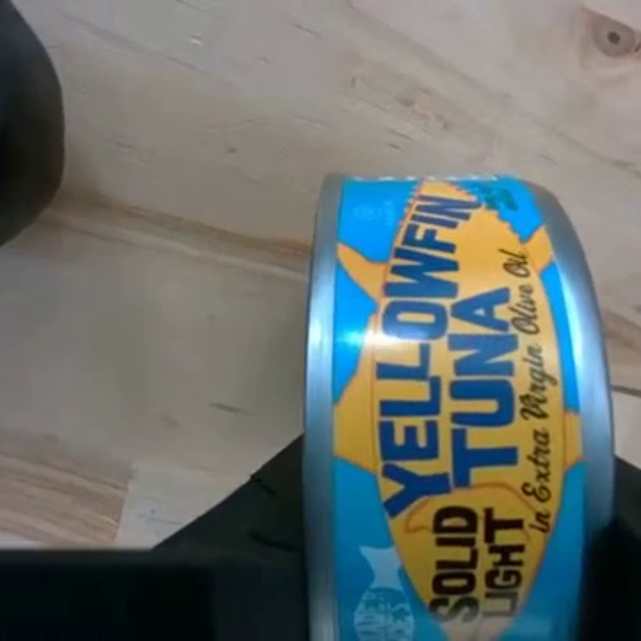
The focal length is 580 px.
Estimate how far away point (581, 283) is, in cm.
7.3
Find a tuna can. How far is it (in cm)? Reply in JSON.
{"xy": [460, 424], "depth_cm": 6.5}
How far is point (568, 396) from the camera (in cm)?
6.7
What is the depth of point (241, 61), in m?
0.125
